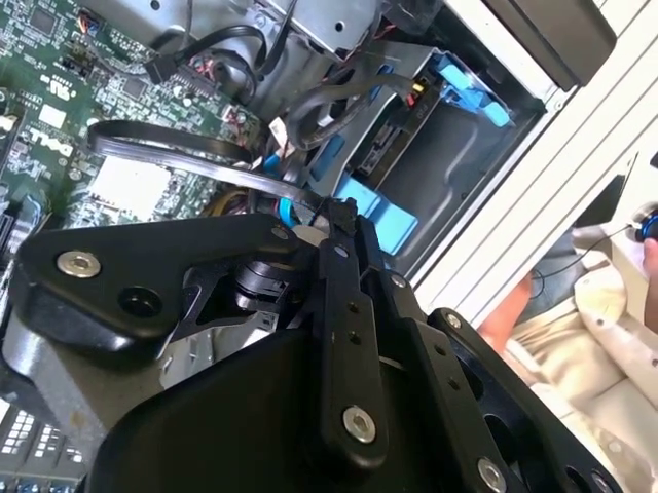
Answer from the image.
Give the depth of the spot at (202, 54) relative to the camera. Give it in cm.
I'd estimate 27.5 centimeters.
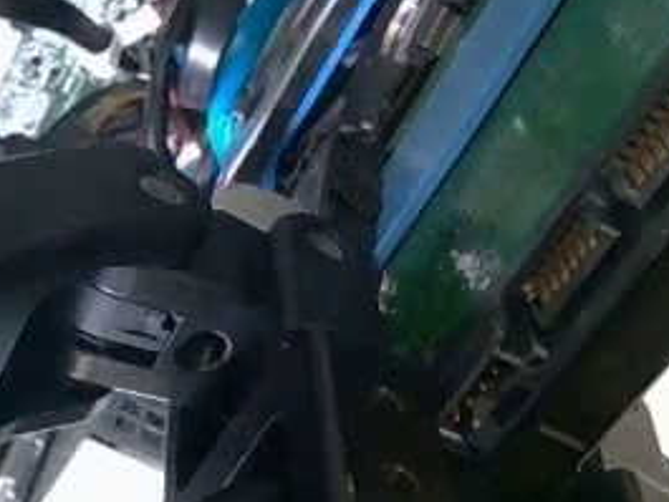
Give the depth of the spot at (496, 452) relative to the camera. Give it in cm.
I'd estimate 10.9 centimeters.
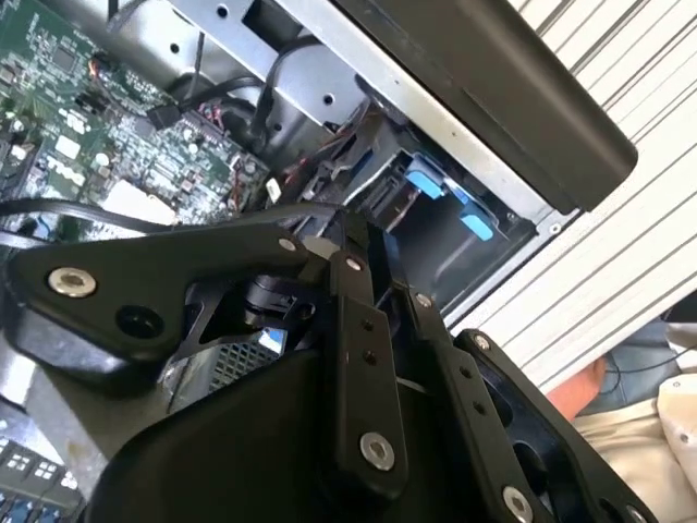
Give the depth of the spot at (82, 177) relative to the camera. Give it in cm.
I'd estimate 30.9 centimeters.
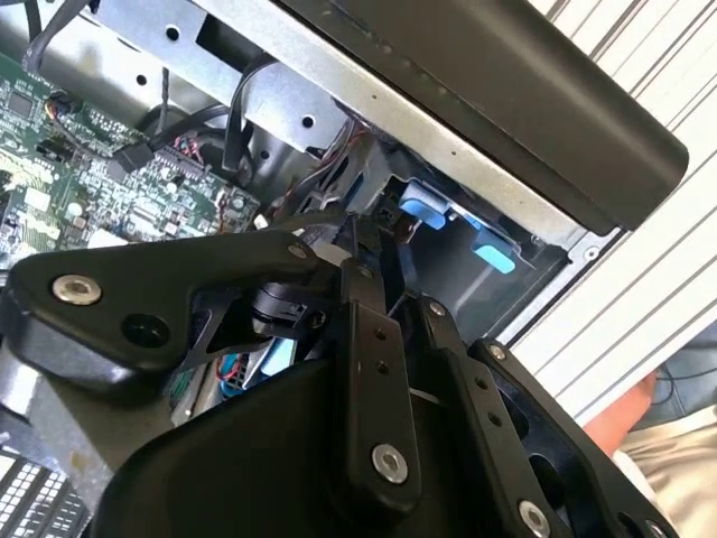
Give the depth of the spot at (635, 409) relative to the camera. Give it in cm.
I'd estimate 58.4 centimeters.
